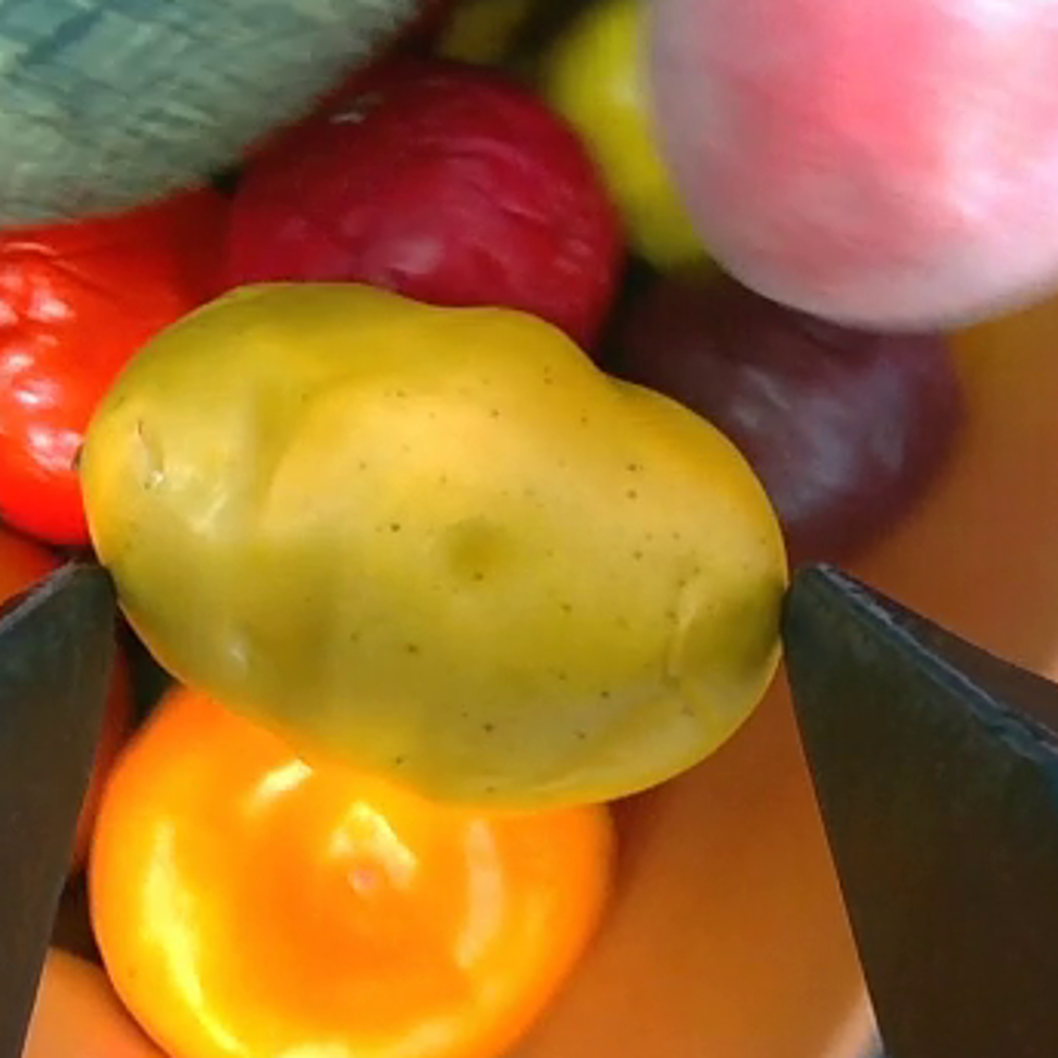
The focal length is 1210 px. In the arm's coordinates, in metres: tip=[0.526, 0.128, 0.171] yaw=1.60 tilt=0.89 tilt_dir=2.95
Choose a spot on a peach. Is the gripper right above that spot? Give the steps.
Peach: pixel (954, 29)
Spot straight below the gripper: (443, 591)
Error right in the picture: about 0.045 m
Error up in the picture: about 0.061 m
Picture right, in the arm's axes = (cos(yaw), sin(yaw)) = (cos(1.60), sin(1.60)) = (-0.029, 1.000)
Picture up, in the arm's axes = (-sin(yaw), cos(yaw)) = (-1.000, -0.029)
Move = error right * picture right + error up * picture up = 0.045 * (-0.029, 1.000) + 0.061 * (-1.000, -0.029) = (-0.062, 0.043) m
Target = tip + move = (0.526, 0.128) + (-0.062, 0.043) = (0.464, 0.171) m
Distance to move = sqrt((-0.062)^2 + 0.043^2) = 0.075 m
Lined up (within 0.02 m)? 0.075 >= 0.02, so no
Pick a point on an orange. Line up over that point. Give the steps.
Orange: pixel (333, 942)
Spot straight below the gripper: (443, 591)
Error right in the picture: about -0.009 m
Error up in the picture: about -0.058 m
Picture right, in the arm's axes = (cos(yaw), sin(yaw)) = (cos(1.60), sin(1.60)) = (-0.029, 1.000)
Picture up, in the arm's axes = (-sin(yaw), cos(yaw)) = (-1.000, -0.029)
Move = error right * picture right + error up * picture up = -0.009 * (-0.029, 1.000) + (-0.058) * (-1.000, -0.029) = (0.058, -0.007) m
Target = tip + move = (0.526, 0.128) + (0.058, -0.007) = (0.584, 0.121) m
Distance to move = sqrt(0.058^2 + (-0.007)^2) = 0.058 m
Lined up before the move (within 0.02 m)? 0.058 >= 0.02, so no
